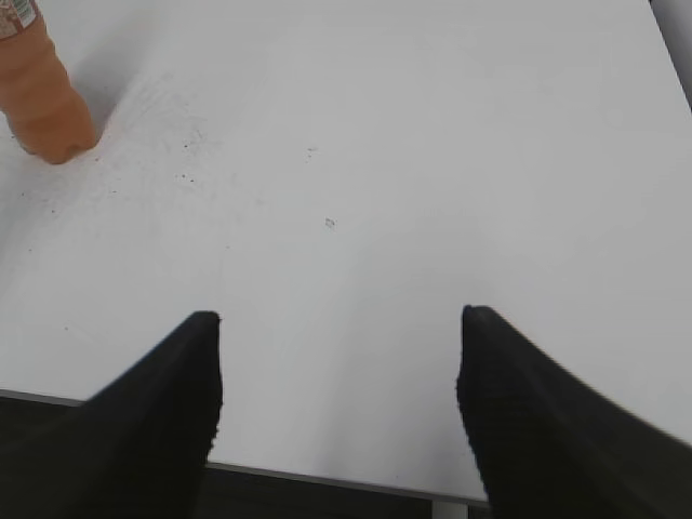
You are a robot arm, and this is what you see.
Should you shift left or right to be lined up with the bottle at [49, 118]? left
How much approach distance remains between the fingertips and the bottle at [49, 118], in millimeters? ~331 millimeters
